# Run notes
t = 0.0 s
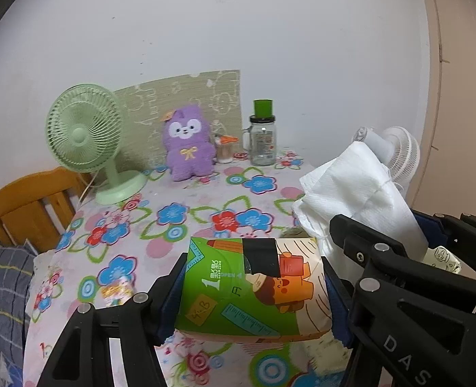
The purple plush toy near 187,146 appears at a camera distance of 21 in.
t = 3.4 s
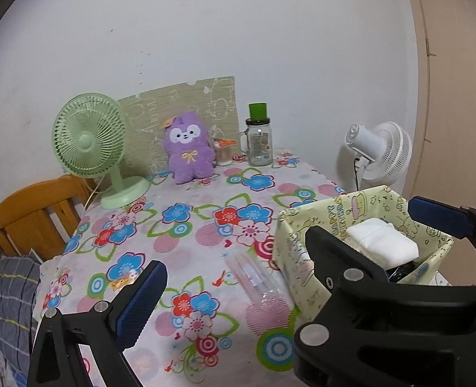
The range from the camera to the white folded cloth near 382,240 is 8 in.
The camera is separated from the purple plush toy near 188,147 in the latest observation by 23 in.
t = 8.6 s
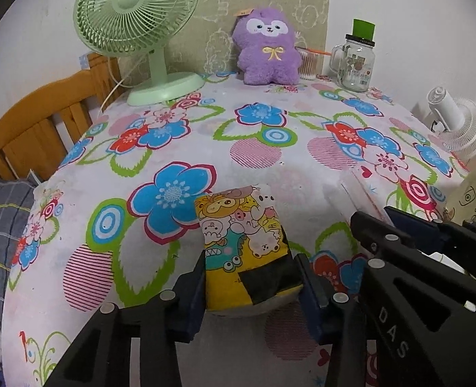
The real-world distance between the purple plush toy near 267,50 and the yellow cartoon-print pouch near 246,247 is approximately 16 in.
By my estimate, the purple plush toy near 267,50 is 14 in from the camera.
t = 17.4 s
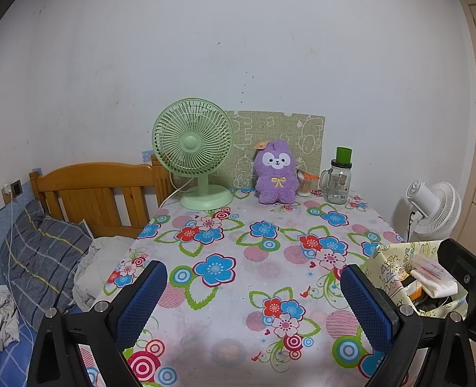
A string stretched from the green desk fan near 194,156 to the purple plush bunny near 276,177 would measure 10 in.
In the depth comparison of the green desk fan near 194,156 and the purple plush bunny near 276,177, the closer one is the green desk fan.
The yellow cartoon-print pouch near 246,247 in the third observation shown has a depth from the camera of 4 in.
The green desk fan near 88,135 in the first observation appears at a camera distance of 14 in.
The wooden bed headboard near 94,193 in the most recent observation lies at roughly 31 in from the camera.
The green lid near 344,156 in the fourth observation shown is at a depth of 24 in.
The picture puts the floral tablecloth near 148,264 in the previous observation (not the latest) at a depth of 5 in.
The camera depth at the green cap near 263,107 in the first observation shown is 21 in.
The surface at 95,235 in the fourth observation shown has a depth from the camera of 34 in.
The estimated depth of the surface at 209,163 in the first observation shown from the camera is 23 in.
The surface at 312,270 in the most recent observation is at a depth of 15 in.
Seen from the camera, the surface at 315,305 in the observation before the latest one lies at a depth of 3 in.
